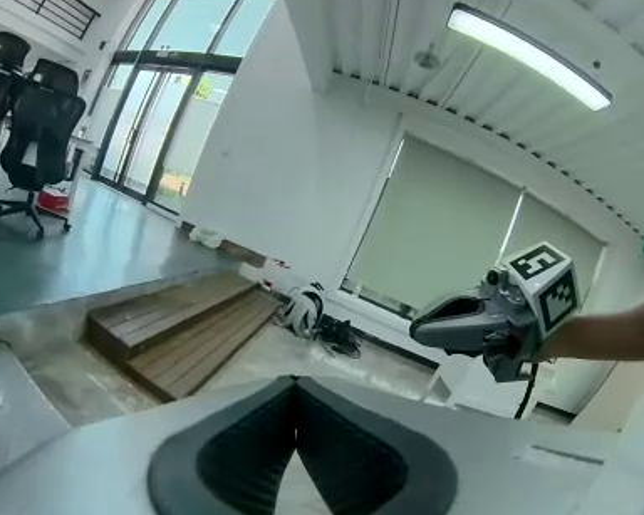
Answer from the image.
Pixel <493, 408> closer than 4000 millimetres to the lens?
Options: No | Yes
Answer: Yes
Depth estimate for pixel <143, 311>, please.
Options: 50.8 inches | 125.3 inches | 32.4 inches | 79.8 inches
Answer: 50.8 inches
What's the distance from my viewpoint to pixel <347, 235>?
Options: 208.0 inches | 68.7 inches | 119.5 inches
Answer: 119.5 inches
